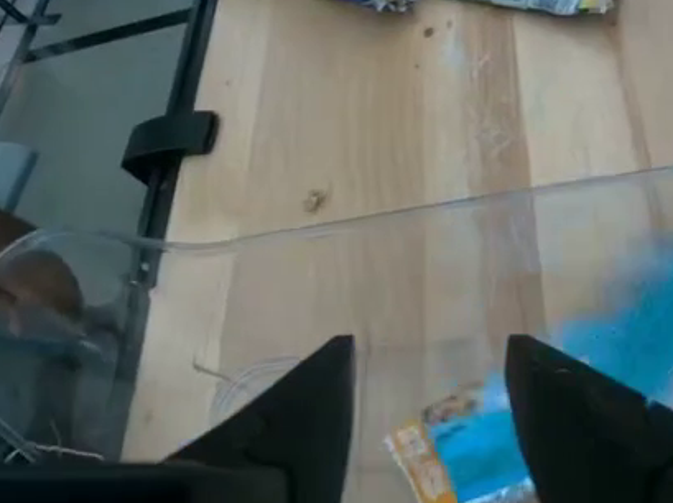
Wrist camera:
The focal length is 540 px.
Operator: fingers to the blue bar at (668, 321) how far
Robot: Roughly 0.128 m.
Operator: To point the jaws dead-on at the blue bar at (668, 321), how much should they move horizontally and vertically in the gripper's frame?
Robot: 0.095 m right, 0.033 m down.
